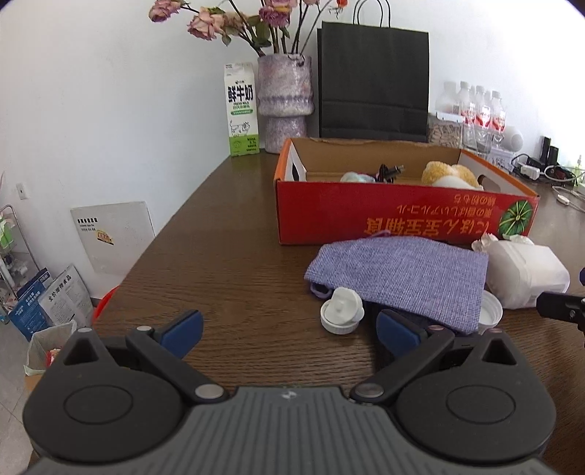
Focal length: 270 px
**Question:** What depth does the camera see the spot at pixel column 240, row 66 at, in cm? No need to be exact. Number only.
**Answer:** 54

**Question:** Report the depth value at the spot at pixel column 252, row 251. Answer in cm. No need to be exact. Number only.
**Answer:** 28

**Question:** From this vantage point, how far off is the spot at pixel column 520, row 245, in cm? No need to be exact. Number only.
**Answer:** 19

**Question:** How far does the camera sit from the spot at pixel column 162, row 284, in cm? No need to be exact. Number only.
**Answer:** 24

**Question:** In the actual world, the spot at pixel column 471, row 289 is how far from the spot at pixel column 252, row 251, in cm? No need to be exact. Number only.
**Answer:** 21

